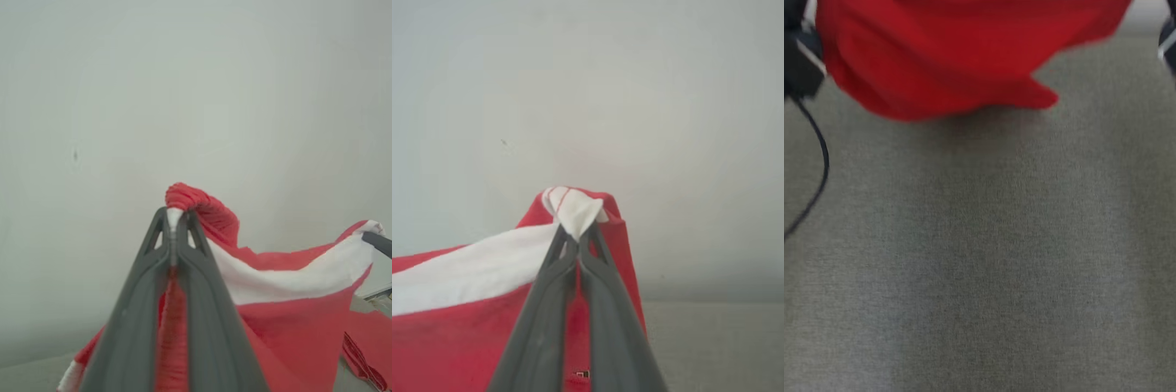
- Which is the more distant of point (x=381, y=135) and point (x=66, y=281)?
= point (x=381, y=135)
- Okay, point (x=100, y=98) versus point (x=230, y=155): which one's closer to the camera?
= point (x=100, y=98)
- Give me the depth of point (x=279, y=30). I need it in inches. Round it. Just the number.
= 18
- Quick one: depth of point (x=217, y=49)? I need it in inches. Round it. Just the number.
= 16
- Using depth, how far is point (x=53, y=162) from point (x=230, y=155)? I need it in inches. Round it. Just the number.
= 12
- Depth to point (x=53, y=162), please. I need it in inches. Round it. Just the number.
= 14
